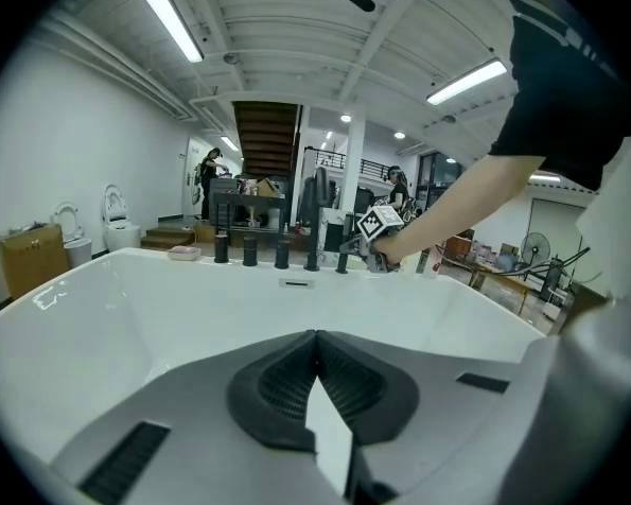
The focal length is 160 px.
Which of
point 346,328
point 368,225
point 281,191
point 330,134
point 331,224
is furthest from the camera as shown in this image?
point 330,134

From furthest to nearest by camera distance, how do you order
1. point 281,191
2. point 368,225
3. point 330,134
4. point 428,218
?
point 330,134, point 281,191, point 368,225, point 428,218

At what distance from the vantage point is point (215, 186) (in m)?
2.29

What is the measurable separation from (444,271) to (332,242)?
2551mm

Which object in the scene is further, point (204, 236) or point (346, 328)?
point (204, 236)

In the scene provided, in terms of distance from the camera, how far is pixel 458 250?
3133 millimetres

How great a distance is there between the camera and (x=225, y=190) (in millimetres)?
2340

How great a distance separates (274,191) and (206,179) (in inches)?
58.00

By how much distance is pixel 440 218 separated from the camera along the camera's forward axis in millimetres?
284

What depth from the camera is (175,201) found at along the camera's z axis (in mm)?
2758

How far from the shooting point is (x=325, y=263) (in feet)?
7.66

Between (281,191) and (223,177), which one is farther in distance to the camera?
(281,191)

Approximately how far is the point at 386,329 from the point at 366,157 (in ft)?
28.79

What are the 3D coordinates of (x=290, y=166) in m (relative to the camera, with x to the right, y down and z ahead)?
(-0.642, -2.224, 3.785)

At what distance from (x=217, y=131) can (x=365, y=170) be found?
7075 mm

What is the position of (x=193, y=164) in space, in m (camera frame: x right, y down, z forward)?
(-3.028, -2.217, 3.114)

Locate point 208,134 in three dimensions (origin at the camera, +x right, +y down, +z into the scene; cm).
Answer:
(-284.9, -321.2, 322.6)

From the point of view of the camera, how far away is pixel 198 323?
17.36 inches

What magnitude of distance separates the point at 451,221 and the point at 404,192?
1.95 metres

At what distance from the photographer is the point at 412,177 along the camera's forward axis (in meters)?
7.06

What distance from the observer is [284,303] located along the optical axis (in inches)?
18.81

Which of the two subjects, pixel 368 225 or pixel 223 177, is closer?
pixel 368 225

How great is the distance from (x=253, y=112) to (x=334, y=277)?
11.823 ft
